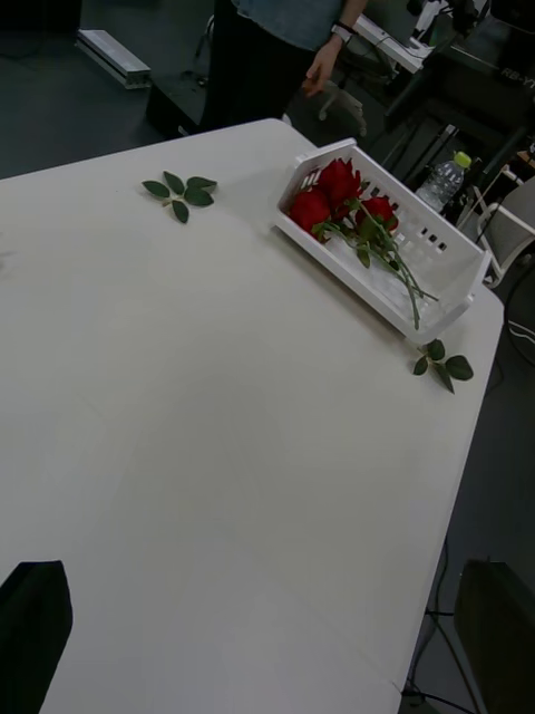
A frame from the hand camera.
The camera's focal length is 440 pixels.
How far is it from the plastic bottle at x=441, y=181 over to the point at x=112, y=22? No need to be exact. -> The direct distance between the plastic bottle at x=441, y=181 and the point at x=112, y=22 works out to 2.81 meters.
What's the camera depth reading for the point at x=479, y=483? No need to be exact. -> The point at x=479, y=483 is at a depth of 1.81 meters.
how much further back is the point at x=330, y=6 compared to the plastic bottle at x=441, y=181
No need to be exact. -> The front-to-back separation from the plastic bottle at x=441, y=181 back to the point at x=330, y=6 is 0.31 meters.
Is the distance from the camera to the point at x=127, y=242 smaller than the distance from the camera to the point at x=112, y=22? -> Yes
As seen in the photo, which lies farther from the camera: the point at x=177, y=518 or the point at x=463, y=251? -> Of the point at x=177, y=518 and the point at x=463, y=251, the one with the larger depth is the point at x=463, y=251.
